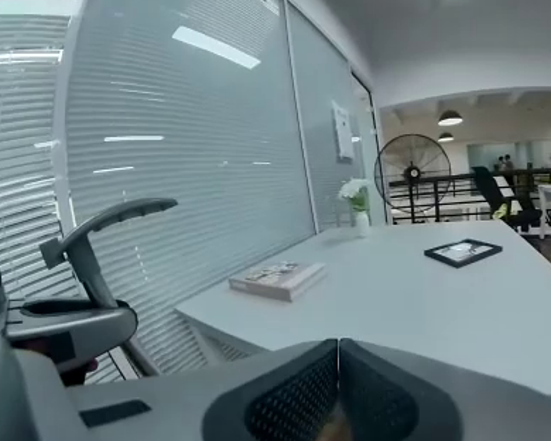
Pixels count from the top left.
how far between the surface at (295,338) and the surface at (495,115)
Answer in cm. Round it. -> Roughly 444 centimeters.
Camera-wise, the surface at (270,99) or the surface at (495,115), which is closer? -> The surface at (270,99).
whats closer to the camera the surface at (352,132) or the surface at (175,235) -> The surface at (175,235).
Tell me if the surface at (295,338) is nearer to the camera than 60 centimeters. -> Yep.
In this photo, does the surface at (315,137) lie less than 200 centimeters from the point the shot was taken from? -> Yep.
